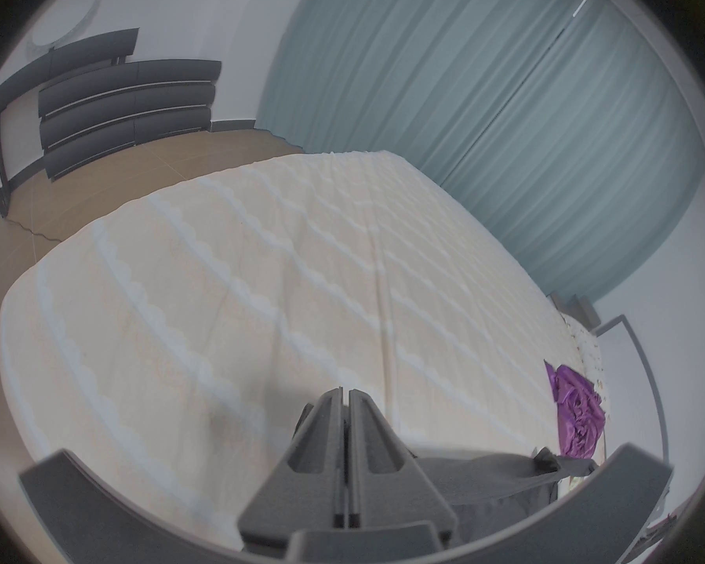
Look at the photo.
- Estimate how far from the lens the point at <382, 393> is. (Unit: metres) No need to be exact. Just the number.
= 0.2
- Which is closer: the point at <387, 142>, the point at <272, 160>?
= point at <272, 160>
- For this image, determine the depth of the point at <275, 136>. (Unit: metres) No need to be exact. Just the number.
= 1.6
- Depth ordering question: the point at <475, 193> in front of the point at <260, 143> relative to the camera?
= Yep.
- I want to know how far the point at <387, 142> is from the point at <272, 160>. (Unit: metres) No need to be exact. Just the number.
= 1.3
- Are the camera and the point at <238, 377> separated by more than 0.054 m?
= Yep.
